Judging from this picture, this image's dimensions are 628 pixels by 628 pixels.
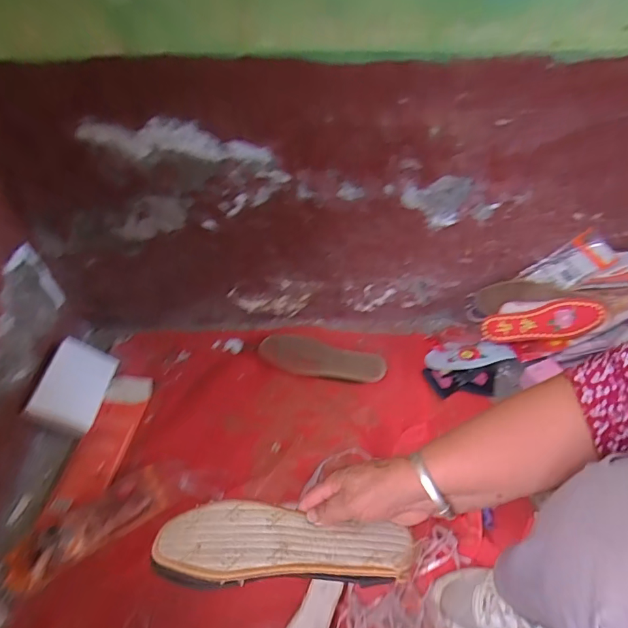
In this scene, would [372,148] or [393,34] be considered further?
[372,148]

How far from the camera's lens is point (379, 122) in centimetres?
67.5

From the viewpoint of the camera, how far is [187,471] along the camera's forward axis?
73.7cm

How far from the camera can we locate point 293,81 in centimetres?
63.7

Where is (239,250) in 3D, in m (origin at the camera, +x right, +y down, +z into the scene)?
(-0.138, -0.119, 0.844)

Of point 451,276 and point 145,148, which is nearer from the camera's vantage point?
point 145,148

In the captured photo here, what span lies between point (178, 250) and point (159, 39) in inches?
13.20

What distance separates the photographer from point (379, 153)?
713mm

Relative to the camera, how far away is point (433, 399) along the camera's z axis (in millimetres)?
818

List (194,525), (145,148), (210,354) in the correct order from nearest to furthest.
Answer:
(194,525) < (145,148) < (210,354)

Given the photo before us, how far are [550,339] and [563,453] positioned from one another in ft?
1.737

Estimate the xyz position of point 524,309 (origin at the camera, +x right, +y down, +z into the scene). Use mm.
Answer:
(406, -7, 815)

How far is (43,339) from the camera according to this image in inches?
32.79

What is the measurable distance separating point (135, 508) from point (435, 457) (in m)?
0.539

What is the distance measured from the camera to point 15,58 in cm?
62.7

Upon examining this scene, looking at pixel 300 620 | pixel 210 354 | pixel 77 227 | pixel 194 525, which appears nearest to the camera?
pixel 194 525

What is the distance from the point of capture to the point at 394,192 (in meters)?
0.753

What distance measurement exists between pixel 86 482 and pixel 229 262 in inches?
18.05

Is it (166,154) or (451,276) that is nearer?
(166,154)

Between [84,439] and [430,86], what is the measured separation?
32.58 inches

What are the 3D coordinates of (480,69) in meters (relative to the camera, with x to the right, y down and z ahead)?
(0.232, -0.339, 0.612)

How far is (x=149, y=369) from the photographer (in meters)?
0.912

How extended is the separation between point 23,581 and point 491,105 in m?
0.962
